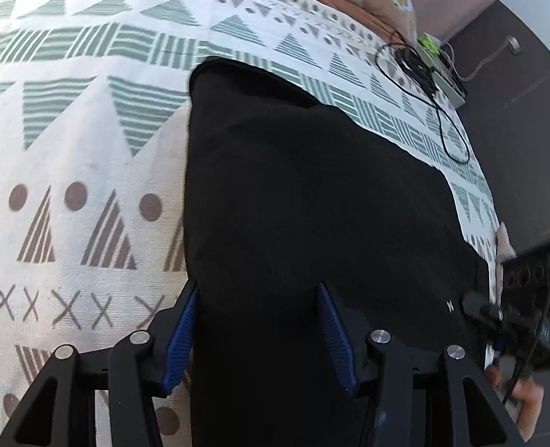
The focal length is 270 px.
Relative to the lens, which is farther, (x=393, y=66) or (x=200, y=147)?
(x=393, y=66)

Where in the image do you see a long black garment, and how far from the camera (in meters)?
[304,192], 0.144 meters

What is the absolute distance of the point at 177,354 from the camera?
2.85 inches

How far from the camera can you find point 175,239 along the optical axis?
137mm

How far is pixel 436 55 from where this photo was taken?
3.242 ft

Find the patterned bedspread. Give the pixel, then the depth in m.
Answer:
[42, 166], 0.107 m

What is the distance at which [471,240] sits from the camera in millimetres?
327

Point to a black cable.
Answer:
(434, 105)

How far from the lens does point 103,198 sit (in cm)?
12.3

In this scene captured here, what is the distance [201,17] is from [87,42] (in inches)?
5.23

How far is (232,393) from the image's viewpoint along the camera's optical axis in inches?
3.94

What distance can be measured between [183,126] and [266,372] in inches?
6.10

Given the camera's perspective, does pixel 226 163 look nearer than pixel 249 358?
No

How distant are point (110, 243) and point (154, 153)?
6.2 centimetres

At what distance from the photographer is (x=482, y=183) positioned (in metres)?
0.456

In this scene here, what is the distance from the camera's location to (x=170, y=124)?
16.0 cm

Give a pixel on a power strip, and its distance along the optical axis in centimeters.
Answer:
(447, 75), 99.8 centimeters

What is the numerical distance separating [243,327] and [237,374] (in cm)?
2.2

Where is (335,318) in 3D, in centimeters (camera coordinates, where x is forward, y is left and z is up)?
(9.1, -2.2, -3.4)

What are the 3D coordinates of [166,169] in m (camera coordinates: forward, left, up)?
(0.148, 0.064, 0.032)

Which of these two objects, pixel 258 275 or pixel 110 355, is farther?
pixel 258 275
